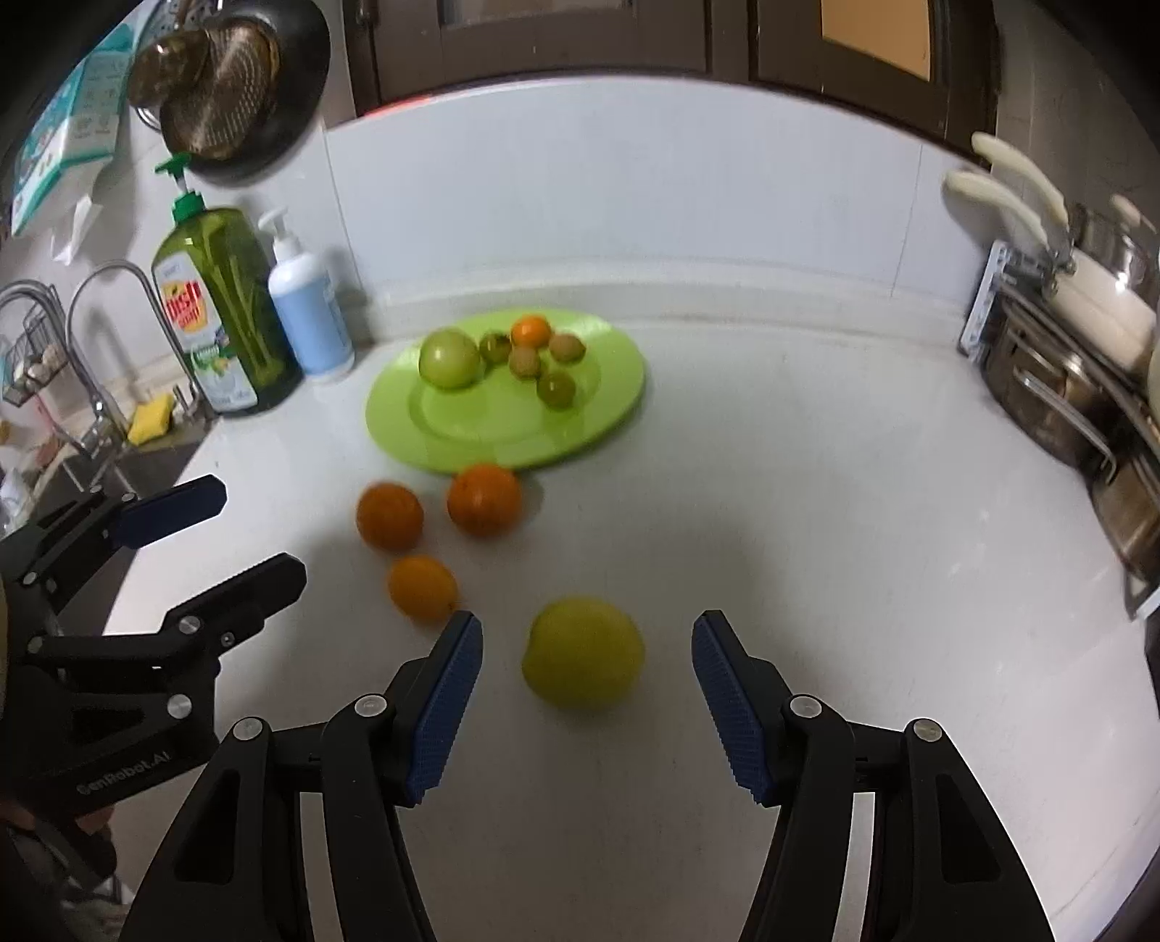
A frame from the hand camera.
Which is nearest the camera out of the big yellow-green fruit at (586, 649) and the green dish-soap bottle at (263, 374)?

the big yellow-green fruit

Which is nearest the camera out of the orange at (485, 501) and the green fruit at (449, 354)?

the orange

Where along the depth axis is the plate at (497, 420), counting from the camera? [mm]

320mm

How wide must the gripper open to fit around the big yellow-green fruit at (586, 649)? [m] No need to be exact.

0.05m

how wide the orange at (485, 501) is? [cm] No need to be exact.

4cm

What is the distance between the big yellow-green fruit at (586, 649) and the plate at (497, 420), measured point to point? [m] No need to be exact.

0.20m

